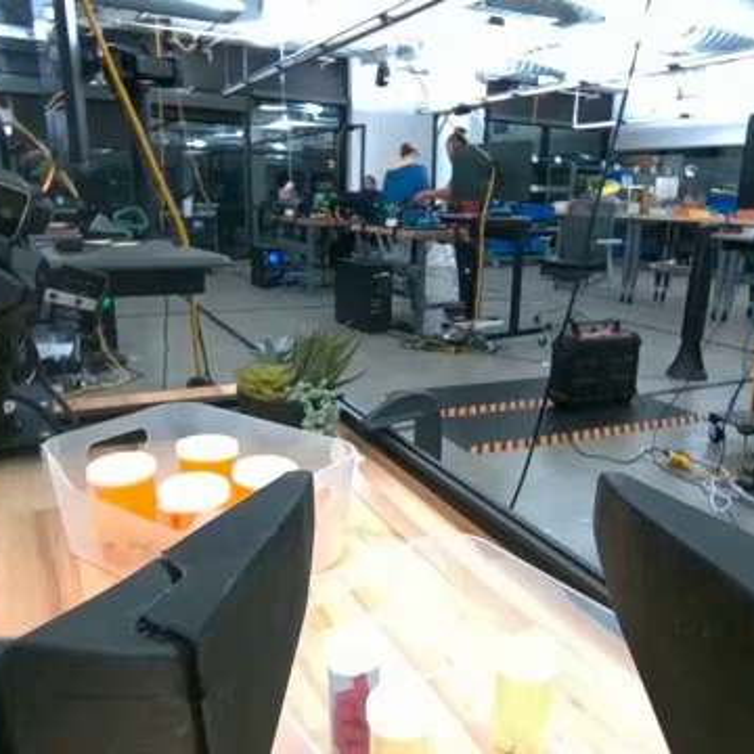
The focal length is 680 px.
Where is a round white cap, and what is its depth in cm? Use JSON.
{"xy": [126, 468], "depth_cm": 47.9}
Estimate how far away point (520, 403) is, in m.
3.700
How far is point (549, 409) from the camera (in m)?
3.618
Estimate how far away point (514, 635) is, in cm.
42.1
